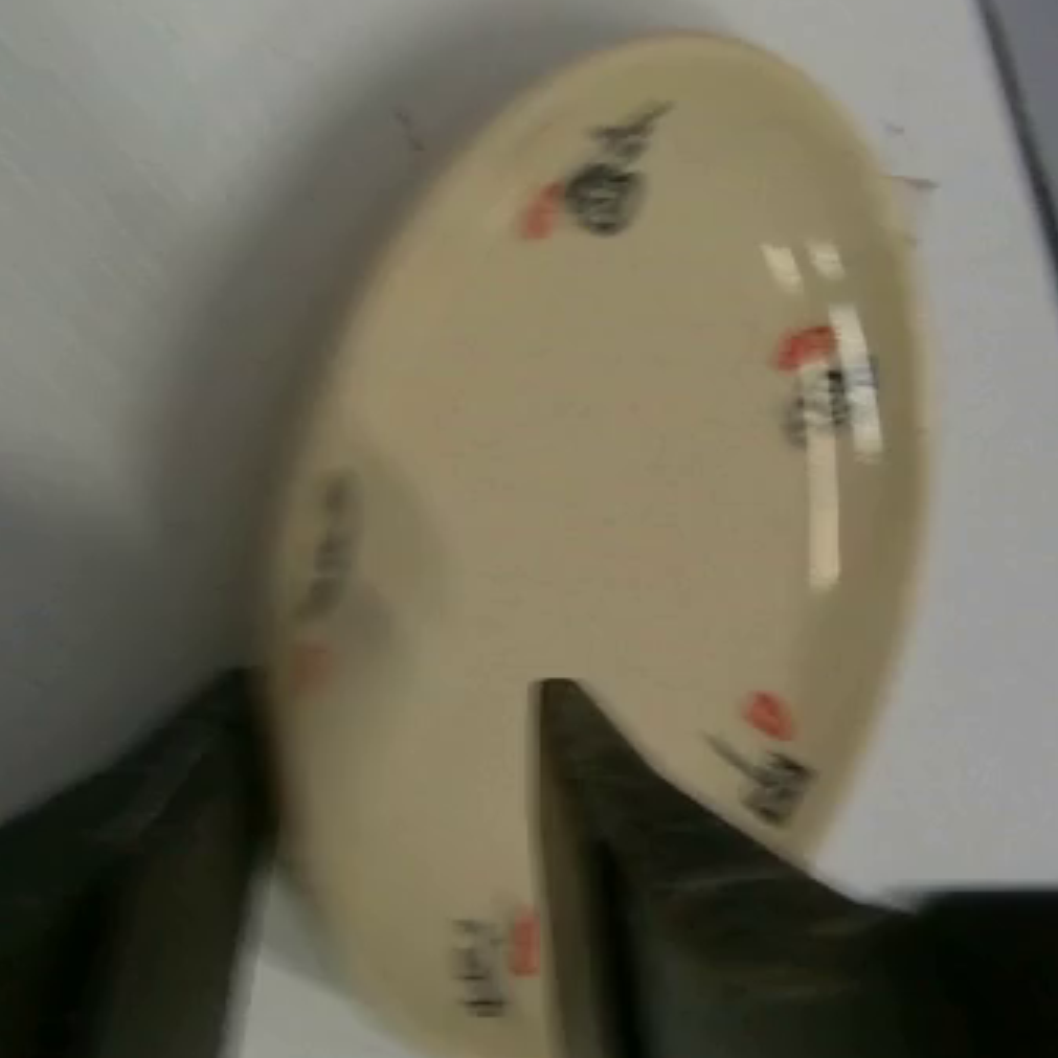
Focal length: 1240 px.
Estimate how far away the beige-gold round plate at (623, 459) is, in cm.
17.2
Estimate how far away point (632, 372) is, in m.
0.19
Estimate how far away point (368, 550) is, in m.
0.16
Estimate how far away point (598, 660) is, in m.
0.20
